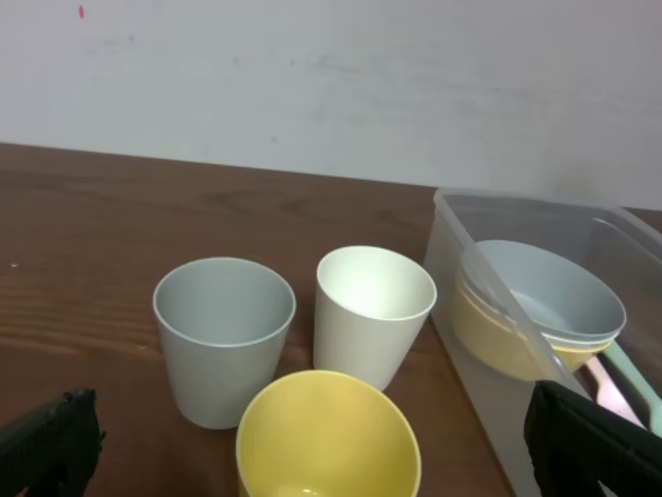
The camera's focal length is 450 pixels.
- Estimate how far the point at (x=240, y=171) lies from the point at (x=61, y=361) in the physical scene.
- 34.8cm
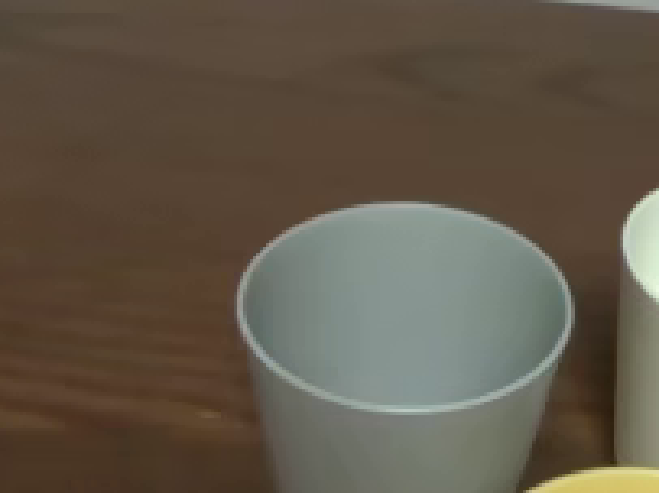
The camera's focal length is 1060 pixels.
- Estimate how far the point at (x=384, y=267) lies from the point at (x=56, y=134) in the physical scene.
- 22.9cm
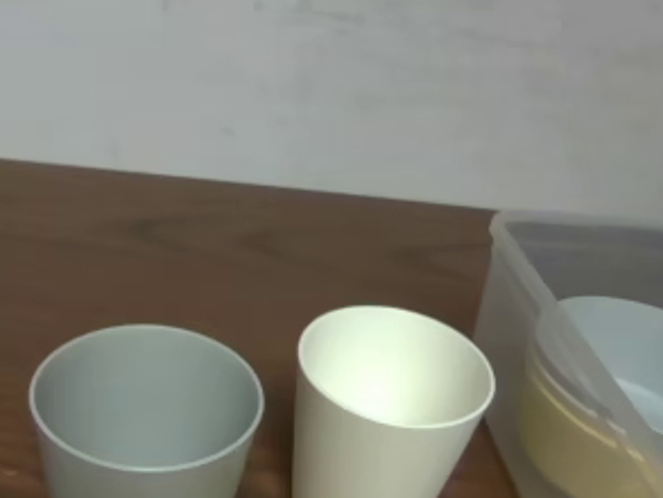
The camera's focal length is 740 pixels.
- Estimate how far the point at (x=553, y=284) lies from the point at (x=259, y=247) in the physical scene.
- 21.1cm
